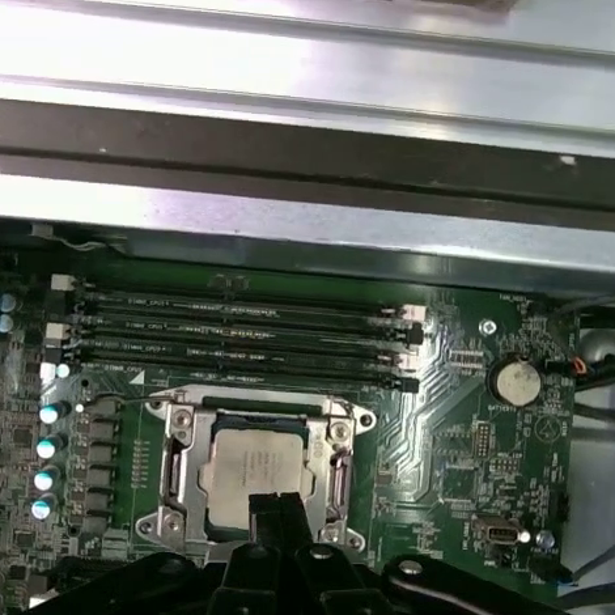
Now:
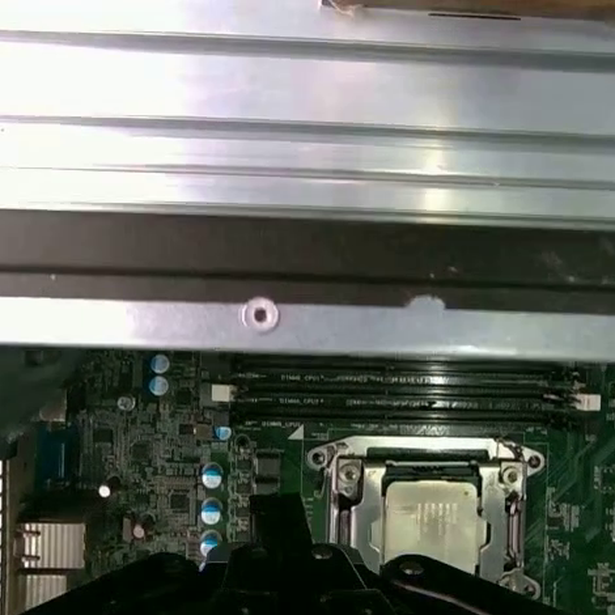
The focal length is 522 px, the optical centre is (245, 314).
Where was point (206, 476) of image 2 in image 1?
[42, 412]
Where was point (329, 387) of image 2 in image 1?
[170, 336]
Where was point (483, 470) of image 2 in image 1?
[311, 424]
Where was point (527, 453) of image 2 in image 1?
[359, 411]
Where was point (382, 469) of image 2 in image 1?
[213, 416]
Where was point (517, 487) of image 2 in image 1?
[345, 443]
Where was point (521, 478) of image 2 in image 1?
[350, 434]
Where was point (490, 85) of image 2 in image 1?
[359, 61]
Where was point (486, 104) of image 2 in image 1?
[354, 78]
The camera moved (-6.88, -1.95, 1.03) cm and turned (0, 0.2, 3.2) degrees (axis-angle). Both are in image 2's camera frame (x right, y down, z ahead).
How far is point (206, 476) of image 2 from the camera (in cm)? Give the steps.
Match in image 1: (42, 412)
Lens distortion: small
Without the rotation = (42, 412) rotated by (0, -0.2, -3.2) degrees = (46, 423)
Parallax in x = 46 - 206 = -160 px
Pixels from centre = 46 - 245 = -199 px
Depth = (focal length · move right - pixels from centre · move ahead) / parallax = (522 · (-6.88) - (-199) · 1.03) / (-160) = (-3591.36 - (-204.97)) / (-160) = -3386.39 / (-160) = 21.2 cm
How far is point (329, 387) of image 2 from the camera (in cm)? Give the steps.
Match in image 1: (170, 336)
Lens distortion: small
Without the rotation = (170, 336) rotated by (0, -0.2, -3.2) degrees = (169, 340)
Parallax in x = 169 - 329 = -160 px
Pixels from centre = 169 - 245 = -76 px
Depth = (focal length · move right - pixels from centre · move ahead) / parallax = (522 · (-6.88) - (-76) · 1.03) / (-160) = (-3591.36 - (-78.28)) / (-160) = -3513.08 / (-160) = 22.0 cm
